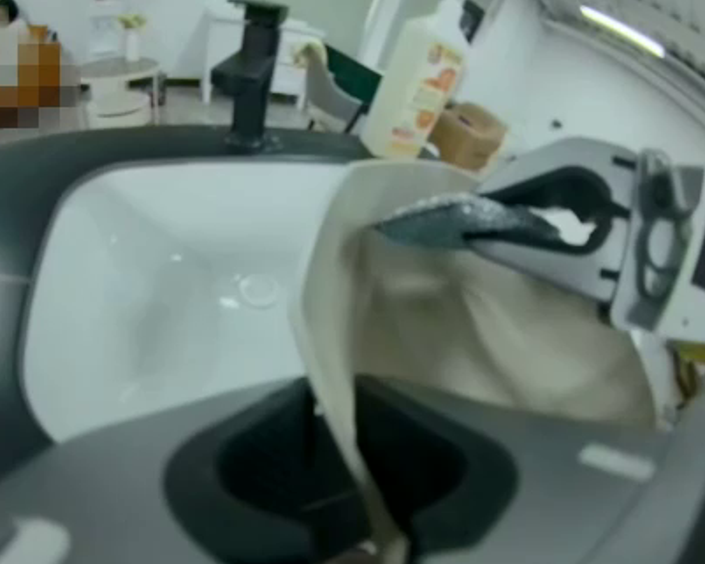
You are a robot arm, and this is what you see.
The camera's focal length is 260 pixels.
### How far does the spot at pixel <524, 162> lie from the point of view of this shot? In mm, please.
Estimated at 144 millimetres.

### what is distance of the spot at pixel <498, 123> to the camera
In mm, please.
2177 millimetres or so.

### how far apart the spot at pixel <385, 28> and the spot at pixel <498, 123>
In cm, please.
About 166 centimetres, straight-line.

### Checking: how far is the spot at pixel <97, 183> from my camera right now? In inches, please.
I'd estimate 8 inches.

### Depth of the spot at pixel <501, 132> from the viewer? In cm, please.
Roughly 224 centimetres.

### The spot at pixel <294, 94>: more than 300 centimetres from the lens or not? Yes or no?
No.

